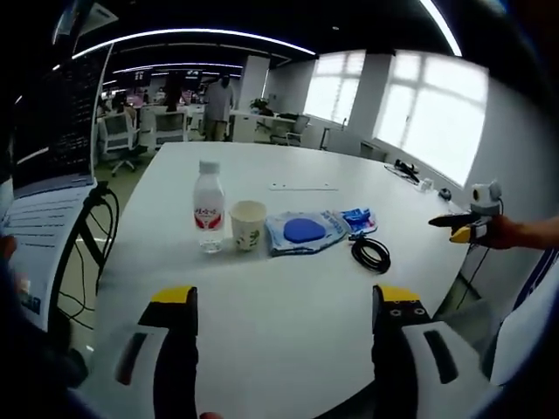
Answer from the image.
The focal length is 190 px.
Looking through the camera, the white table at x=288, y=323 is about 0.24 m away.
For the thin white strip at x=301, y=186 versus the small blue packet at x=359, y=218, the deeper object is the thin white strip.
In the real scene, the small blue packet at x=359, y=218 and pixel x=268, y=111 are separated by 3.48 m, point to point.
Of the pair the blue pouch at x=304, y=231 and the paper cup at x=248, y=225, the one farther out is the blue pouch.
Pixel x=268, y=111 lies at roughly 3.34 m from the camera.
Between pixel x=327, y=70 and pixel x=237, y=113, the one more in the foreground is pixel x=237, y=113.
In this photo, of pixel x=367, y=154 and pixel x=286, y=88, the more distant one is pixel x=286, y=88.
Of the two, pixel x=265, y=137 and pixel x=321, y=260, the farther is pixel x=265, y=137.
